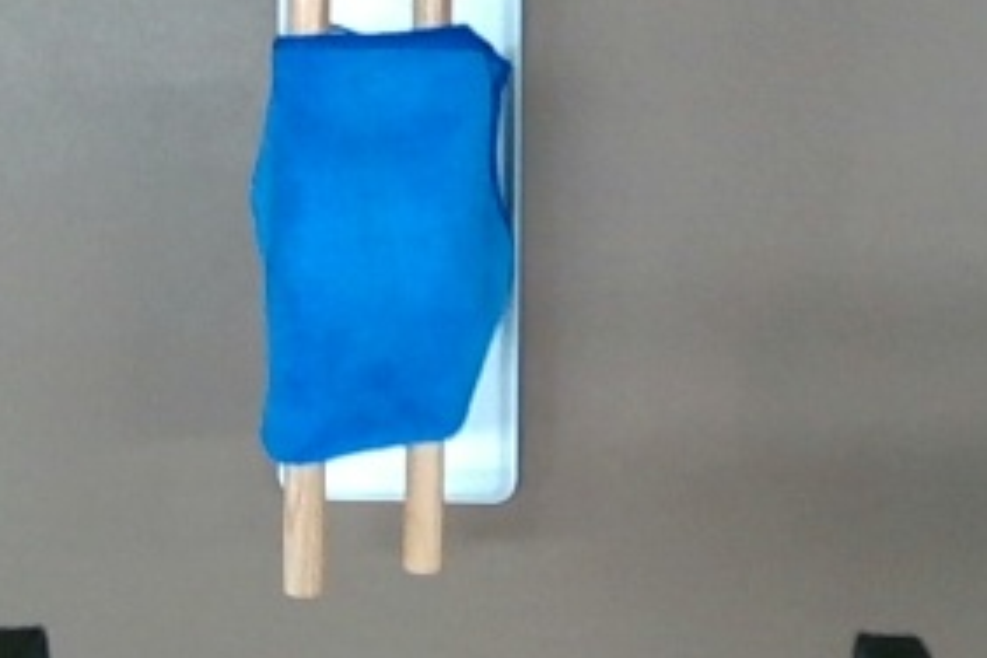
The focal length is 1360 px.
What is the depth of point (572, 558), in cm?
61.5
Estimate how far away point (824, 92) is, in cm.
60.5
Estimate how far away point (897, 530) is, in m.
0.612
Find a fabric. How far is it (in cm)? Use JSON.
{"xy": [379, 215], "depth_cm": 47.8}
